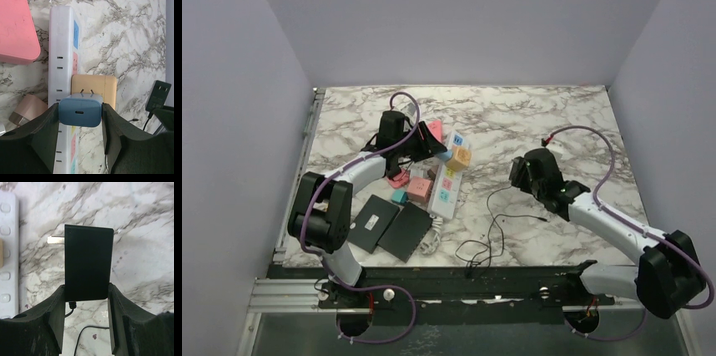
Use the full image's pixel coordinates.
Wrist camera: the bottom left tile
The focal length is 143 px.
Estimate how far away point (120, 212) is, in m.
0.232
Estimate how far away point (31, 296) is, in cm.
28.7
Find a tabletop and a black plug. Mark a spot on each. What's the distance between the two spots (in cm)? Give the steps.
Tabletop: at (160, 225), depth ≈ 21.6 cm
Black plug: at (87, 261), depth ≈ 12.6 cm
Difference in the image plane ≈ 12.2 cm
Depth difference = 21.6 − 12.6 = 9.0 cm
Total distance = √(difference in the image plane² + depth difference²) = √(12.2² + 9.0²) = 15.2 cm
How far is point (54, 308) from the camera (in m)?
0.090
